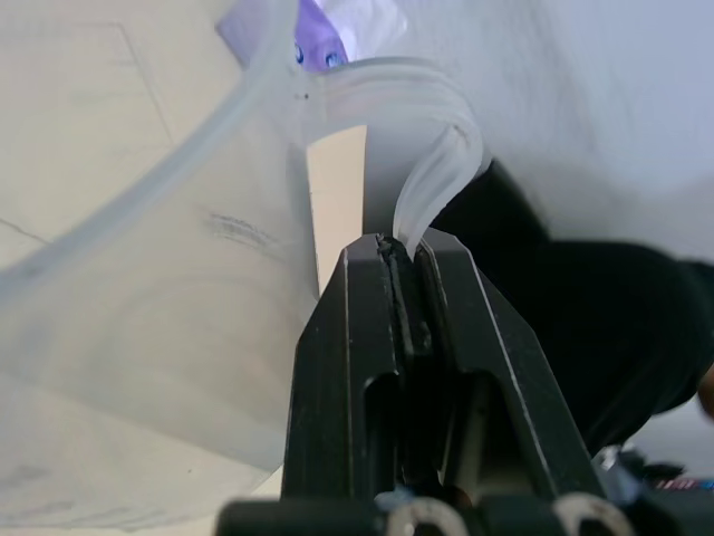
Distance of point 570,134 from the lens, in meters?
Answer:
0.787 m
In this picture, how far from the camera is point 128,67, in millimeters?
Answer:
271 mm
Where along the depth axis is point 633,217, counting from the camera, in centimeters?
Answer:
85.2 cm
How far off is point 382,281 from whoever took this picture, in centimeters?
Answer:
6.5 cm
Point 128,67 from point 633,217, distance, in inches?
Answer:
35.5 in
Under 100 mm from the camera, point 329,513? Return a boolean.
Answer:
true
